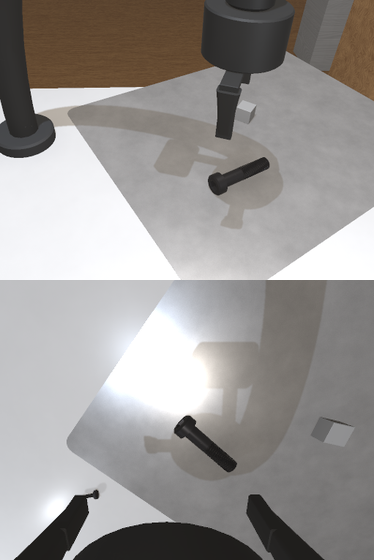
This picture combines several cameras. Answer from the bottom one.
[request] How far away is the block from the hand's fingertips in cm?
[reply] 24.5 cm
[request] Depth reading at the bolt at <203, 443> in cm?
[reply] 27.3 cm
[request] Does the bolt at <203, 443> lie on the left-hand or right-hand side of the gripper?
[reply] right
